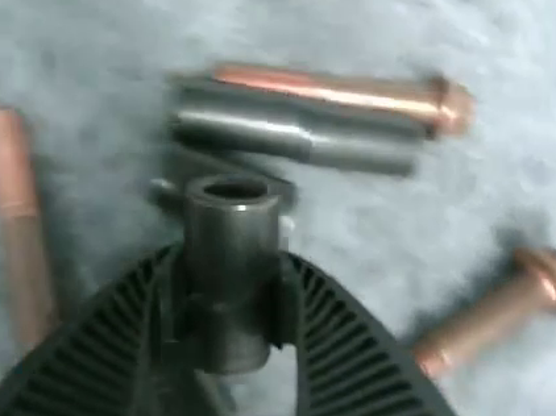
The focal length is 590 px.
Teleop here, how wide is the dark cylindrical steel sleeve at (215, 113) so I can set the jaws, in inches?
0.6 in
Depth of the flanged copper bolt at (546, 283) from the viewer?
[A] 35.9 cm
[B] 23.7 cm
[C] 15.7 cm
[C]
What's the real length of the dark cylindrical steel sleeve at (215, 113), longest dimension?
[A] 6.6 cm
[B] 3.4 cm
[A]
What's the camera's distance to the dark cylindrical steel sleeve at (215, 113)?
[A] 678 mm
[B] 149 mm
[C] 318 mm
[B]
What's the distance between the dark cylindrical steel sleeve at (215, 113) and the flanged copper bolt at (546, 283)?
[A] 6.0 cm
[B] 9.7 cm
[B]
